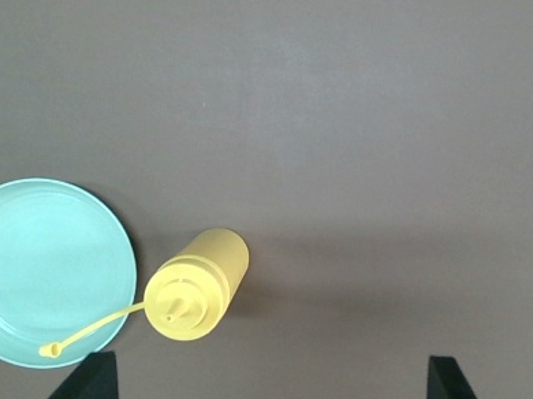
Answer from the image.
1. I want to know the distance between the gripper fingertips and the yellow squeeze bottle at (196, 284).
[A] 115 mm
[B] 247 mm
B
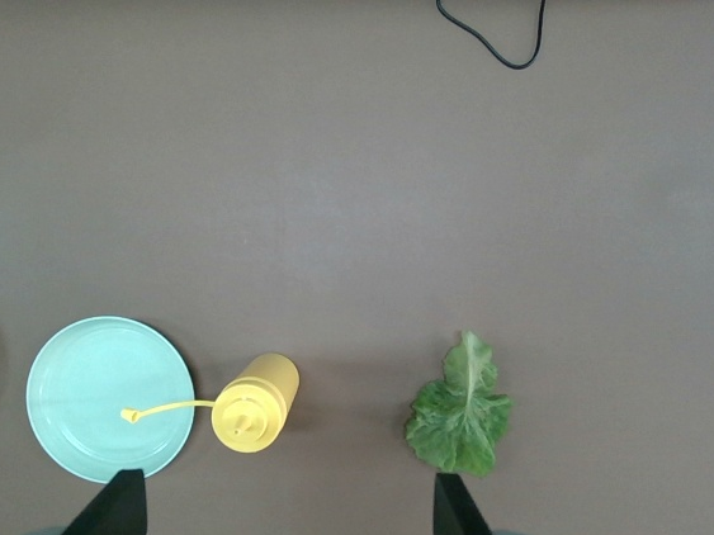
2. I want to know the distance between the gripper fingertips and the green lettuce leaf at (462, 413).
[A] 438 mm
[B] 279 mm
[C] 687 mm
A
